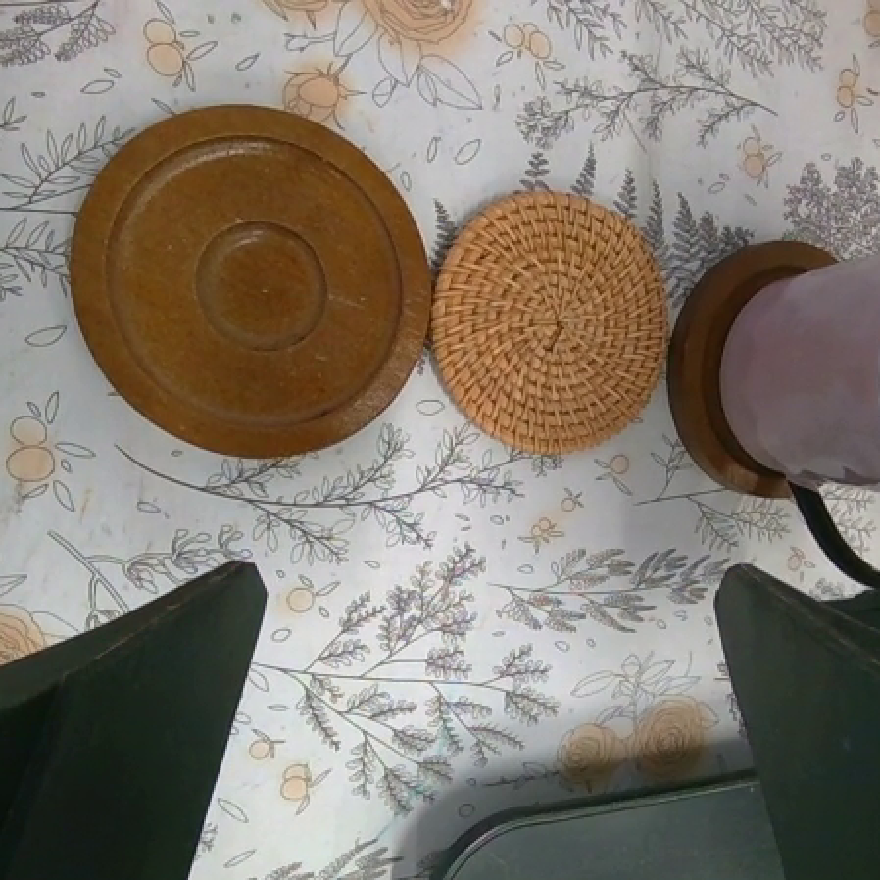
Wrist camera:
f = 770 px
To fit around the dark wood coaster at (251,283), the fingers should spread 0.108 metres.
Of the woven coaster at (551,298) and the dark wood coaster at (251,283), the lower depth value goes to the dark wood coaster.
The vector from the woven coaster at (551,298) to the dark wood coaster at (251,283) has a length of 0.107 metres.
